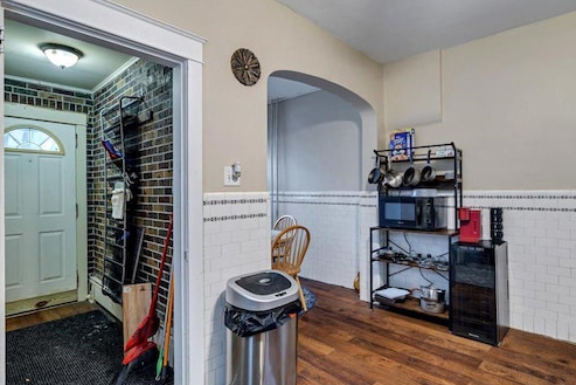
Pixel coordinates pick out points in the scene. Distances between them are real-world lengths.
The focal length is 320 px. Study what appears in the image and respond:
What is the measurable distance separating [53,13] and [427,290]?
331 centimetres

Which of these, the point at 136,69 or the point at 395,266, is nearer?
the point at 136,69

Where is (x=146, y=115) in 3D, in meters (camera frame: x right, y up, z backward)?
(-1.14, 0.62, -2.63)

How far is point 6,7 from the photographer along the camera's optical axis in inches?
53.8

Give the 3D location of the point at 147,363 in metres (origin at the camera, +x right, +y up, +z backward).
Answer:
(-1.00, -1.22, -2.32)

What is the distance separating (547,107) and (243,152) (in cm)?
253

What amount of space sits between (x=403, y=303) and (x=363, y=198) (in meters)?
1.17

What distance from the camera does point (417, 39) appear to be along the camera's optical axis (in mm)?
2959

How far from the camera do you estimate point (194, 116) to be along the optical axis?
6.27 feet

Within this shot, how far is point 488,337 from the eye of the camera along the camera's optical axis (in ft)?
8.22

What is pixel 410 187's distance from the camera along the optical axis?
10.8 feet

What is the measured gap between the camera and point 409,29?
2.79 m

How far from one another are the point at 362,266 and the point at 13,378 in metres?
3.05

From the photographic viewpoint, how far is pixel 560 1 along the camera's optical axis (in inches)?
92.3

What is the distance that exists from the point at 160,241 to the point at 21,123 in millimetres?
2314

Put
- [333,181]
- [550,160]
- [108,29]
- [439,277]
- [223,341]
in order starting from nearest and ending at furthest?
1. [108,29]
2. [223,341]
3. [550,160]
4. [439,277]
5. [333,181]

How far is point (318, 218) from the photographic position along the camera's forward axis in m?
4.37

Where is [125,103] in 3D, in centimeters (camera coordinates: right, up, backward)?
(-151, 83, -305)

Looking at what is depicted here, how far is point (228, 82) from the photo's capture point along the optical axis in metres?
2.10

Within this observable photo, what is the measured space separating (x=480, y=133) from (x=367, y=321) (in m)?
2.04

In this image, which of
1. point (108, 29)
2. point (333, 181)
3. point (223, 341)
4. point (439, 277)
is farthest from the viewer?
point (333, 181)

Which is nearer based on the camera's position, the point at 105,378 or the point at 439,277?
the point at 105,378

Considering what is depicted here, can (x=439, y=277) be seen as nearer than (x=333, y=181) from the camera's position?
Yes
